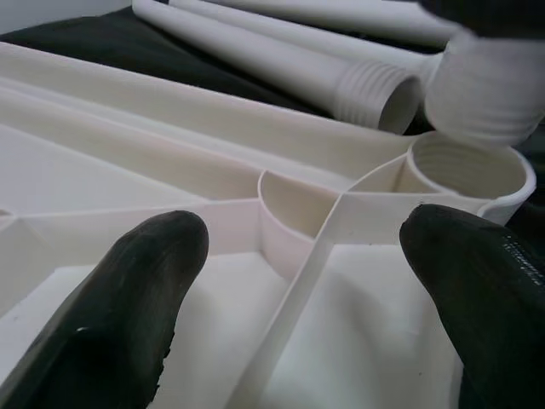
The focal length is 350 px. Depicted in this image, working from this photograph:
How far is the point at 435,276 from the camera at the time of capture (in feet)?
0.272

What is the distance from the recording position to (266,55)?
25.0cm

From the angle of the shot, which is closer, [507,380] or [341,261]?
[507,380]

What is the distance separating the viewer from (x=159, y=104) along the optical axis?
0.224 m

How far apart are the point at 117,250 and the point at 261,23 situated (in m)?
0.268

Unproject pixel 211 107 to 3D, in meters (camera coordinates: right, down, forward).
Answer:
(-0.038, -0.059, 0.209)

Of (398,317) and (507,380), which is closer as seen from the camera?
(507,380)

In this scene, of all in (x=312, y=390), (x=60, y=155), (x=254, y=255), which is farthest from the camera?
(x=60, y=155)

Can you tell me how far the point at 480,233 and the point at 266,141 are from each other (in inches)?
5.74

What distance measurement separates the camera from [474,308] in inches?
2.65

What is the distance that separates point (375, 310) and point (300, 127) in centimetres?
10.6

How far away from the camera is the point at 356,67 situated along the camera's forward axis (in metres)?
0.209

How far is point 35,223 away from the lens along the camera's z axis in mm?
141

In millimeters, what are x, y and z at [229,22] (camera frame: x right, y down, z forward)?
(-41, -166, 311)

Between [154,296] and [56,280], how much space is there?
0.346 feet

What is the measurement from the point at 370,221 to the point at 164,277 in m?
0.095

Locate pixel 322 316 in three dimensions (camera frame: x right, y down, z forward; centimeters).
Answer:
(1.8, 4.1, 12.6)

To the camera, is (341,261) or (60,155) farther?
(60,155)

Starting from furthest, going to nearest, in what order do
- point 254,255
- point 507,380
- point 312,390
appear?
1. point 254,255
2. point 312,390
3. point 507,380

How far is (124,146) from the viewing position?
0.200 meters

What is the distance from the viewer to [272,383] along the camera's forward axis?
4.31 inches

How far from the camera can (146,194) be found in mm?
184

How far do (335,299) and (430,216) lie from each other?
0.181ft
